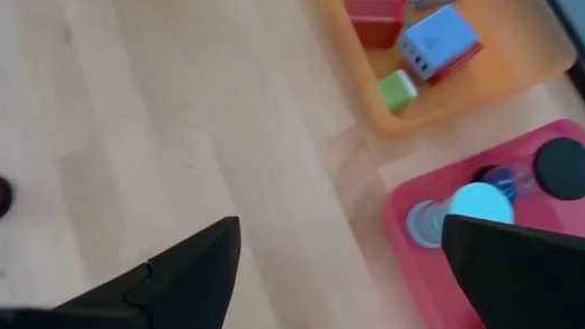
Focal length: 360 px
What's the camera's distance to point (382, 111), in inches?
12.0 in
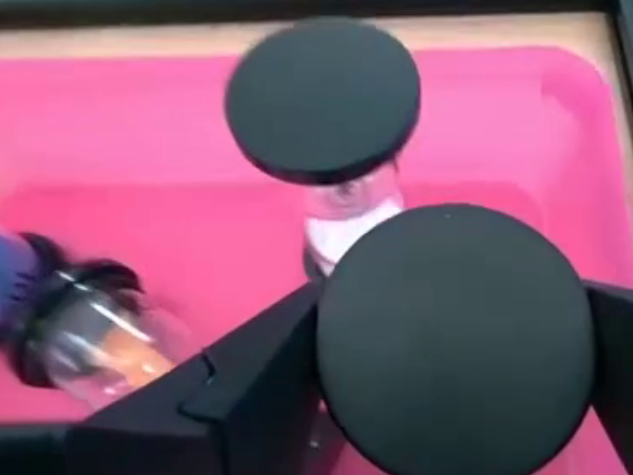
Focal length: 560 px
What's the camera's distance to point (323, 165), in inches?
4.8 in
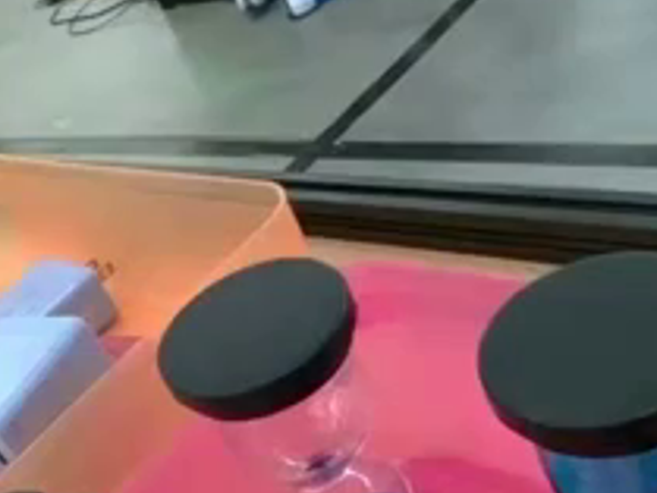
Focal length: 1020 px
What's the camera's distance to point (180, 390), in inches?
8.5 in
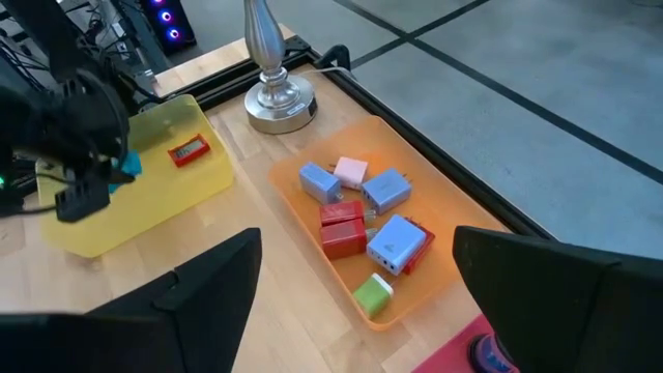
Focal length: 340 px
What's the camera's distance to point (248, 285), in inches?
3.6 in
